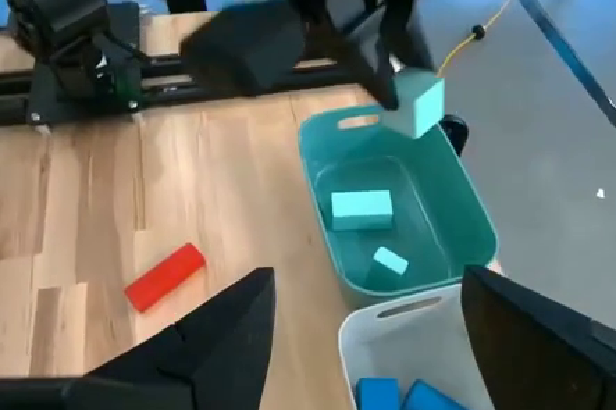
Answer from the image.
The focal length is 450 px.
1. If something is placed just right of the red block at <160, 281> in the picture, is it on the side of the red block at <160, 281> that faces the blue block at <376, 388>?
yes
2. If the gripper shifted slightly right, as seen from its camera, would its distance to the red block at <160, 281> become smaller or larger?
larger
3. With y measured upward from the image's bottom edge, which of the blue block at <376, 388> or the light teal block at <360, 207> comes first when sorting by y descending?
the light teal block
